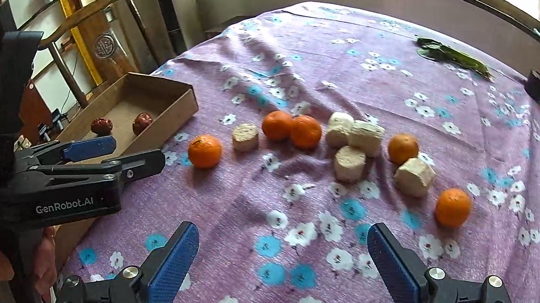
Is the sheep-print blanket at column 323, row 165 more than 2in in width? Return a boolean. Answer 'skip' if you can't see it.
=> skip
